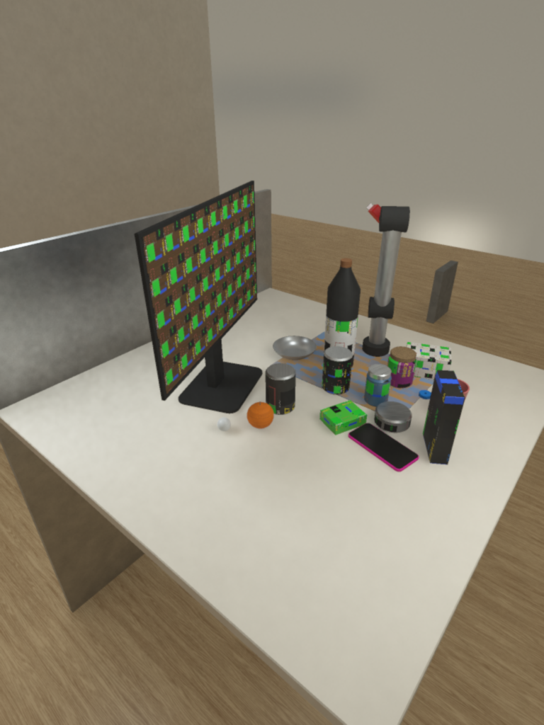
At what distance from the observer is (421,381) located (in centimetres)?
123.3

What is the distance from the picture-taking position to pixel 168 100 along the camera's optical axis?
505.9 centimetres

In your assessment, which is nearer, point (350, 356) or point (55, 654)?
point (350, 356)

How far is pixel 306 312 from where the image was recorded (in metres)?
1.63

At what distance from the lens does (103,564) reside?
1.61m

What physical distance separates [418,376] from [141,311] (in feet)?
2.77

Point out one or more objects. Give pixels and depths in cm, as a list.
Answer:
- jar [377, 384]: 109.4 cm
- monitor [201, 297]: 100.7 cm

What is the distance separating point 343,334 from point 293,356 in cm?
16.4

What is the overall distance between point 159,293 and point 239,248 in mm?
399

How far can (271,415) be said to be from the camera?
3.430 ft

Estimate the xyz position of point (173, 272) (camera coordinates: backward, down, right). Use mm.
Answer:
(-873, -175, -192)

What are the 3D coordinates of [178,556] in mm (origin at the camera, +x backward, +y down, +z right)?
(-774, 334, -161)

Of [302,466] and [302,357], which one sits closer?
[302,466]

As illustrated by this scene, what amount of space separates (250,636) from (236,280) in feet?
2.69

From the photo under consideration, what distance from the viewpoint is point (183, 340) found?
95.9 centimetres

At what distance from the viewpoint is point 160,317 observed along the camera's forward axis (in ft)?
2.80

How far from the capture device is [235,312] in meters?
1.22

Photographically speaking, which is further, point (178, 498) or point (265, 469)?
point (265, 469)
